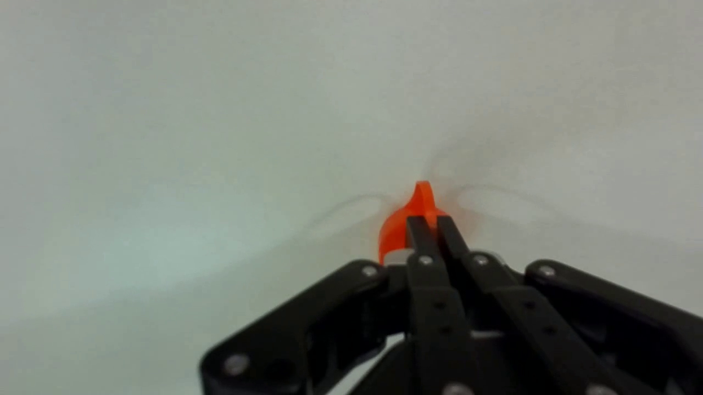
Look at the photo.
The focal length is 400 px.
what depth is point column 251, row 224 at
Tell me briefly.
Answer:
The distance between the lens and point column 251, row 224 is 0.215 m.
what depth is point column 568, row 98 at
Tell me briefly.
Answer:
The distance between the lens and point column 568, row 98 is 0.188 m.
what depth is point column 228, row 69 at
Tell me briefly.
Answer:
The distance between the lens and point column 228, row 69 is 0.187 m.
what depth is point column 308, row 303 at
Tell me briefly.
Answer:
The distance between the lens and point column 308, row 303 is 0.105 m.
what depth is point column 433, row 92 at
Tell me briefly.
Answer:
The distance between the lens and point column 433, row 92 is 0.189 m.
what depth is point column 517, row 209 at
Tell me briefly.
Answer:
The distance between the lens and point column 517, row 209 is 0.209 m.
